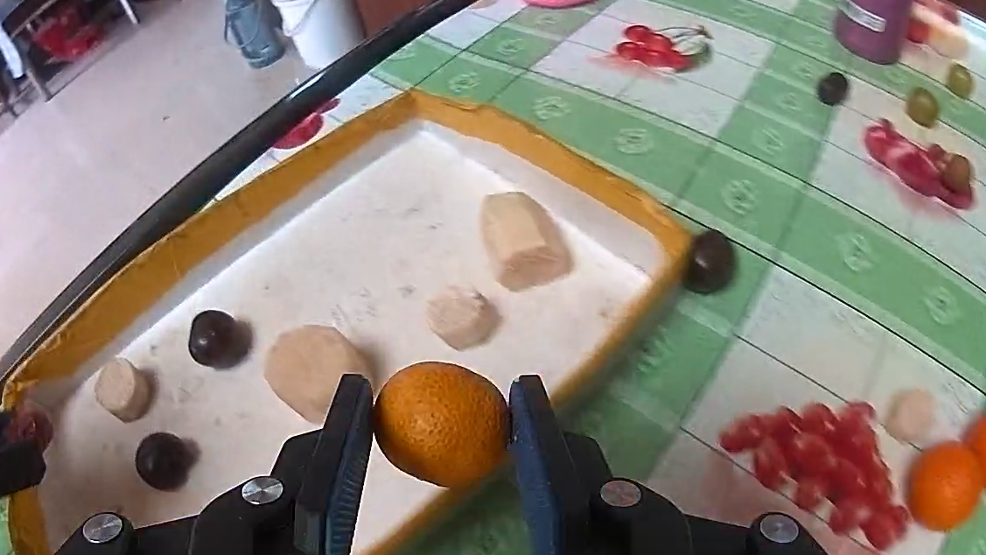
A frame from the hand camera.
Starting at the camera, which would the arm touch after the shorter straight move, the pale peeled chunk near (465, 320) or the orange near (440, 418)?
the orange
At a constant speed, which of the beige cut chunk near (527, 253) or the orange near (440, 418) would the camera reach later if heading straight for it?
the beige cut chunk
